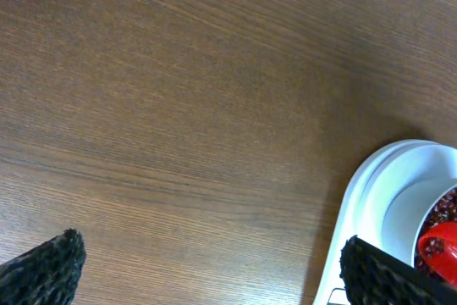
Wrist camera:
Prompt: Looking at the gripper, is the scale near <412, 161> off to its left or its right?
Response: right

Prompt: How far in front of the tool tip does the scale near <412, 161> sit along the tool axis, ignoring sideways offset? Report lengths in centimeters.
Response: 15 centimeters

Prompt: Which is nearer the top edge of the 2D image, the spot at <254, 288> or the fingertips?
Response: the fingertips

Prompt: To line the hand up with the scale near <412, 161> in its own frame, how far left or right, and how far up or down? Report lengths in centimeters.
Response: 18 centimeters to the right; 5 centimeters down

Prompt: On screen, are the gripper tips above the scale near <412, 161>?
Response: no

